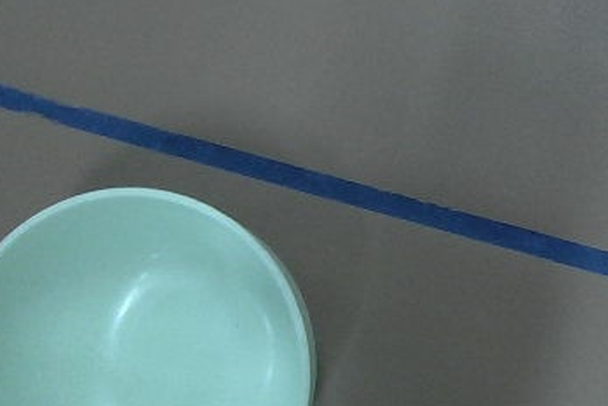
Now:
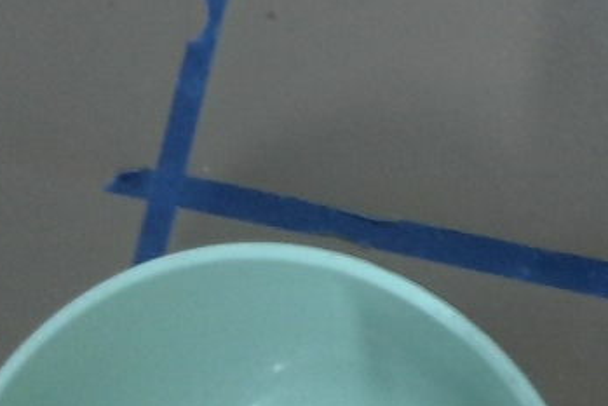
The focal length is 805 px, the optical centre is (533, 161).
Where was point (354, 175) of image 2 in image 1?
[54, 76]
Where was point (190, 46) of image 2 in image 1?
out of view
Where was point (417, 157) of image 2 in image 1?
[96, 68]
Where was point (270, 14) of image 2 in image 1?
out of view
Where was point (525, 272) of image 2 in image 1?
[158, 146]
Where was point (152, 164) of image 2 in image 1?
out of view
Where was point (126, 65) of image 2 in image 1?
out of view
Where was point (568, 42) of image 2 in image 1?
[200, 0]
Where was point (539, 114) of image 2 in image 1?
[177, 45]
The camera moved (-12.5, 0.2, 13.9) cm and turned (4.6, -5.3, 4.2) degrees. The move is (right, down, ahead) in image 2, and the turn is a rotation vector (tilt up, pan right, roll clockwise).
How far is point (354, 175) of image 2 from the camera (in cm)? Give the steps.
Match in image 1: (54, 76)
Lens distortion: small
Corrected for the turn = (54, 76) rotated by (-4.6, 5.3, -4.2) degrees = (149, 174)
Shift in x = 149 − 354 = -205 px
Pixels from centre = 149 − 533 = -384 px
Depth = (focal length × move right − pixels from centre × move ahead) / shift = (805 × (-12.5) − (-384) × 13.9) / (-205) = (-10062.5 − (-5337.6)) / (-205) = -4724.9 / (-205) = 23.0 cm
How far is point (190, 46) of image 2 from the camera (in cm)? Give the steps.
Match in image 1: out of view, so can't triangulate
Depth by eye ≈ 24.5 cm
